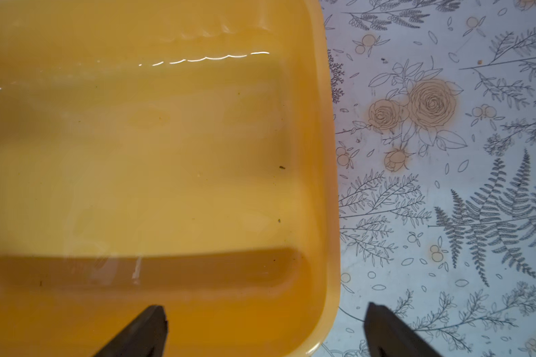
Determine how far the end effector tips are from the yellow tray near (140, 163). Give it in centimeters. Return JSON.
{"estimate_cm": 19.4}

